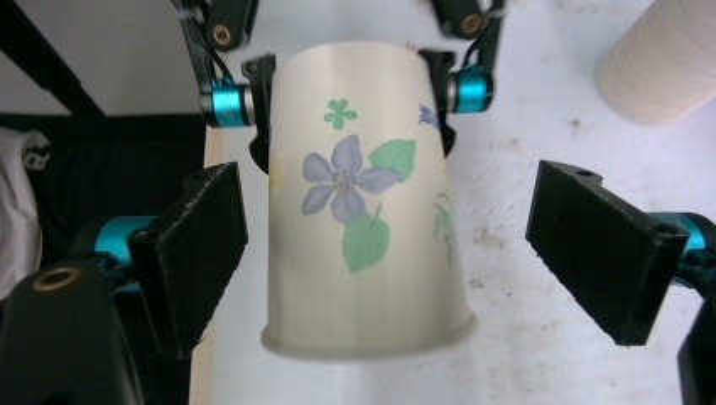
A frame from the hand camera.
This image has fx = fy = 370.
Prompt: How long is the cup?
A) 5.3 inches B) 3.0 inches
Response: B) 3.0 inches

Prompt: With the gripper opened to 3.6 inches, will the cup fit between the fingers?
A) Yes B) No
Response: A) Yes

Prompt: Checking: how far is the cup from my camera right now?
A) 3.4 inches B) 2.2 inches C) 8.3 inches D) 5.3 inches
Response: A) 3.4 inches

